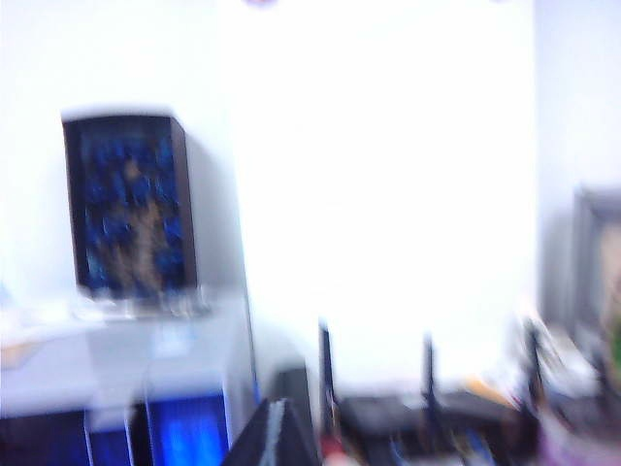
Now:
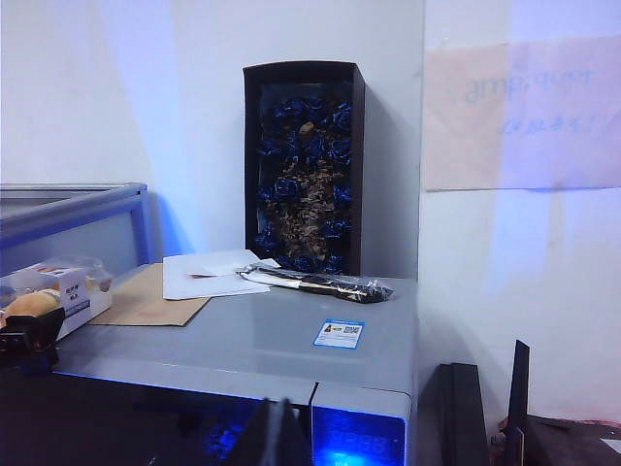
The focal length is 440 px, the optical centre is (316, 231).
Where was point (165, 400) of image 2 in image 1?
[8, 428]
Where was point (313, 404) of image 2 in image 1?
[151, 398]
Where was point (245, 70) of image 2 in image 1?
[65, 123]
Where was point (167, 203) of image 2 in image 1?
out of view
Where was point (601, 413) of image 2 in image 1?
[403, 382]
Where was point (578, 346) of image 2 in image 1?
[378, 331]
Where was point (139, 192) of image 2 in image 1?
out of view
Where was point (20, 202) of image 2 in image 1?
out of view
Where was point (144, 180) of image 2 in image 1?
out of view
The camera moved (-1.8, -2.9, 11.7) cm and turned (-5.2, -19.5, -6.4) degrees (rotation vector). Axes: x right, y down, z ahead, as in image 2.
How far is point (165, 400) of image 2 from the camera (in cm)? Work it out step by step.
Match in image 1: (8, 428)
Lens distortion: small
Without the rotation = (8, 428) rotated by (5.2, 19.5, 6.4) degrees = (186, 335)
Shift in y = 335 − 400 = -65 px
Pixels from centre = 335 − 231 = 104 px
Depth = (focal length × move down − pixels from centre × move ahead) / shift = (440 × (-2.9) − 104 × 11.7) / (-65) = (-1276 − 1216.8) / (-65) = -2492.8 / (-65) = 38.4 cm
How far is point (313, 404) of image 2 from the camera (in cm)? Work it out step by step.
Match in image 1: (151, 398)
Lens distortion: small
Without the rotation = (151, 398) rotated by (5.2, 19.5, 6.4) degrees = (296, 334)
Shift in y = 334 − 404 = -70 px
Pixels from centre = 334 − 231 = 103 px
Depth = (focal length × move down − pixels from centre × move ahead) / shift = (440 × (-2.9) − 103 × 11.7) / (-70) = (-1276 − 1205.1) / (-70) = -2481.1 / (-70) = 35.4 cm
